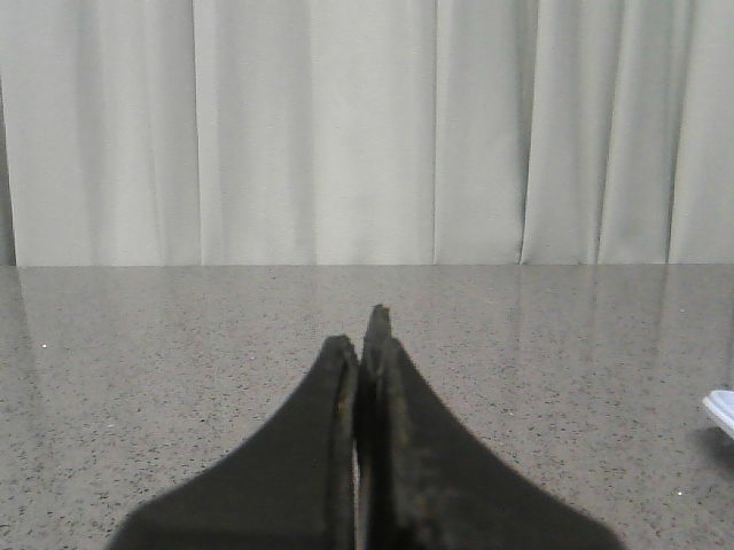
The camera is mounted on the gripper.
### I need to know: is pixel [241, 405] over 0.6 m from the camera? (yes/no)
No

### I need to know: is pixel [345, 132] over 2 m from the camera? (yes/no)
No

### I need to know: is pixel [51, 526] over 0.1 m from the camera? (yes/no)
Yes

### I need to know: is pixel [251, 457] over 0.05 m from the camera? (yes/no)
Yes

